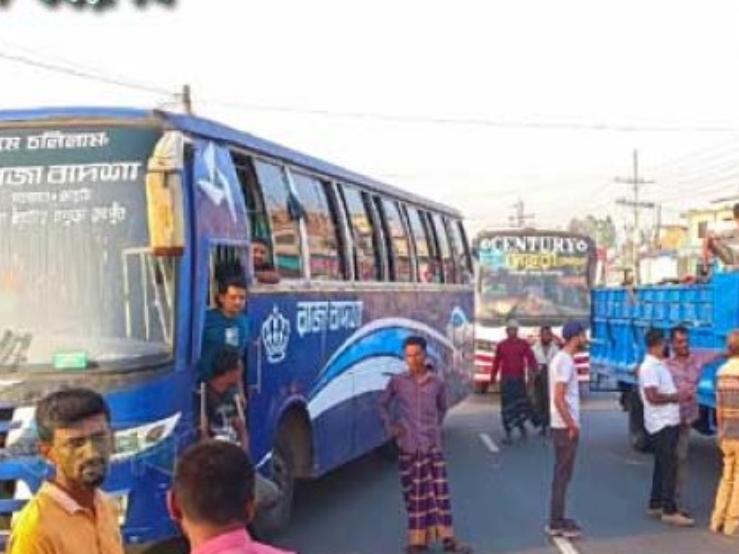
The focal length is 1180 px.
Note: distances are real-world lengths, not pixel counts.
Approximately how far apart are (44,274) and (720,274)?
7086 millimetres

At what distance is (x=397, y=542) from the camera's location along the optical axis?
31.1 ft

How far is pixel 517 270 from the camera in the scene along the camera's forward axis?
23.4m

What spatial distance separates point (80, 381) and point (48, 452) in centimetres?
403

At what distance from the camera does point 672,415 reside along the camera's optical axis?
986 cm

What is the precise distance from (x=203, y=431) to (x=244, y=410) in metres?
0.79

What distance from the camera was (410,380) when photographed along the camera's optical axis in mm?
9171

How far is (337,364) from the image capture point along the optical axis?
1129 centimetres

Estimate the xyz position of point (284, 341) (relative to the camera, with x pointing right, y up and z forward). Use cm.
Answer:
(-67, -52, 962)

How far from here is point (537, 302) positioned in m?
23.3

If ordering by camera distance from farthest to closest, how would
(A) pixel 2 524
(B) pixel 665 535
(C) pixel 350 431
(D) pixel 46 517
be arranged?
(C) pixel 350 431
(B) pixel 665 535
(A) pixel 2 524
(D) pixel 46 517

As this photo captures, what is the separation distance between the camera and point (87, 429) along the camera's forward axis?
3394mm

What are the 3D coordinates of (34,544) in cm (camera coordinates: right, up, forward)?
(-85, -68, 311)

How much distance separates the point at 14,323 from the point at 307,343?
3175 millimetres

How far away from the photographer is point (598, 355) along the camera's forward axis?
17747mm

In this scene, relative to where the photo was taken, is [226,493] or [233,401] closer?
[226,493]

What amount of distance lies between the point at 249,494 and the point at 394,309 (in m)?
11.1

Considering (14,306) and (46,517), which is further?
(14,306)

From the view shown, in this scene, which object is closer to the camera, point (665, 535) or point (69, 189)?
point (69, 189)

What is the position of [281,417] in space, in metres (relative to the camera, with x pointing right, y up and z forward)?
(-0.70, -1.13, 9.61)

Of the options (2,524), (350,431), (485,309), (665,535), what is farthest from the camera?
(485,309)

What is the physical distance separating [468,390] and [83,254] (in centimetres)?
1158

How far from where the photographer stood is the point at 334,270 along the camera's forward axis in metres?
11.4
